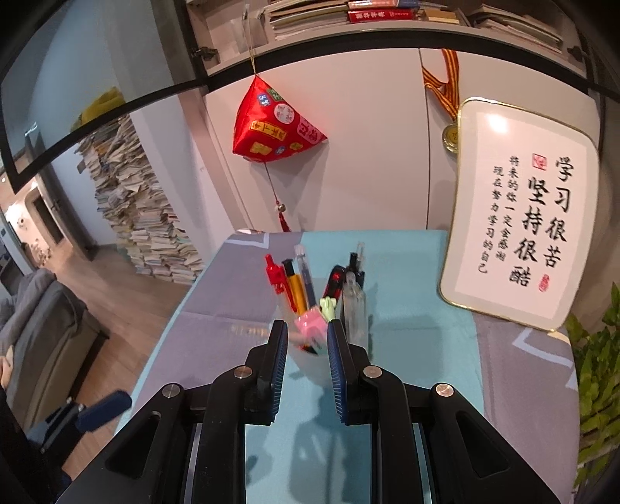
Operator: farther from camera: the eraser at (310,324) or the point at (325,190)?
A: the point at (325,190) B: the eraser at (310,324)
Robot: A
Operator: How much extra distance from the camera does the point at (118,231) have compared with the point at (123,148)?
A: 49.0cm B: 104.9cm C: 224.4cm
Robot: A
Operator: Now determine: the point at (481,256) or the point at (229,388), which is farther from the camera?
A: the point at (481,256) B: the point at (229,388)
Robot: A
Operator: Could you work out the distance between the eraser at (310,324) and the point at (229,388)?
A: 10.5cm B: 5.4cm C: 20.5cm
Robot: A
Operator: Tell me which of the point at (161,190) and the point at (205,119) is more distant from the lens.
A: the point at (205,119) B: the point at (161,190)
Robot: B
